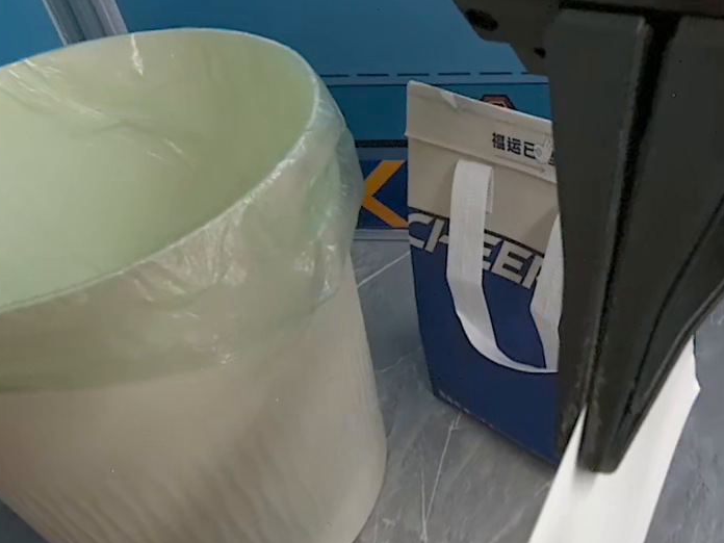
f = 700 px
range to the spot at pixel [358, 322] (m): 0.494
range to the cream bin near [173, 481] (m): 0.417
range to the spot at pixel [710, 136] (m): 0.109
